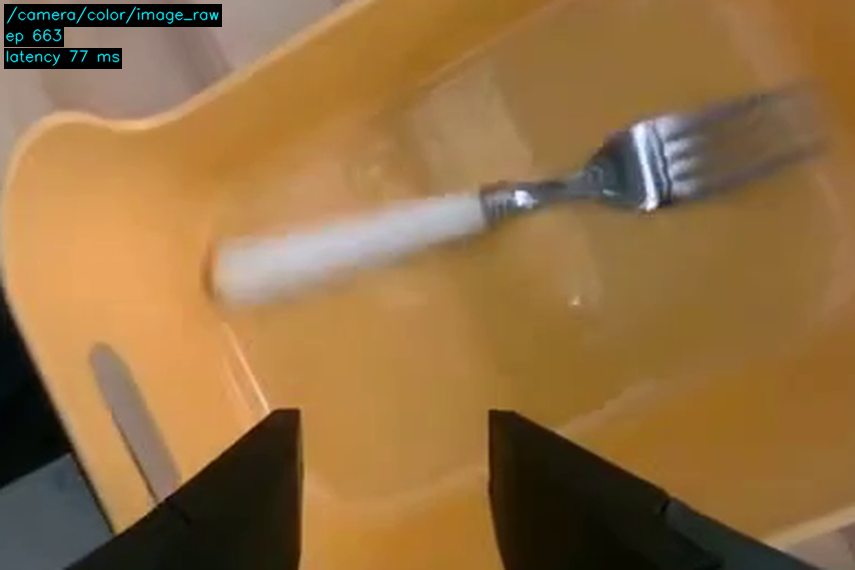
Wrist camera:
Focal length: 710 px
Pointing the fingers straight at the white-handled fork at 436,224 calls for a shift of 1.9 cm right and 0.8 cm up.
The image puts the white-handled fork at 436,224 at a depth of 20.4 cm.
